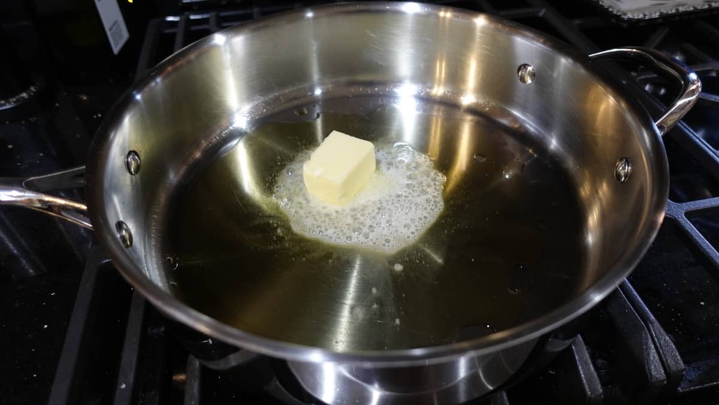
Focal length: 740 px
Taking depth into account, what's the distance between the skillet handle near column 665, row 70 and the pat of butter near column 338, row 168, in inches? around 7.4 in
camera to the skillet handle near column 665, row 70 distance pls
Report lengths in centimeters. around 40.3 cm
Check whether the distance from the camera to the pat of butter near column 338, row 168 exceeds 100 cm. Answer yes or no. no
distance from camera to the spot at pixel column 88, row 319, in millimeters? around 361 mm
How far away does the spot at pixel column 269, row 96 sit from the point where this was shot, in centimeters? around 50.7 cm
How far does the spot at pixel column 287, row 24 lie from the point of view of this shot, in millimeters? around 479 mm
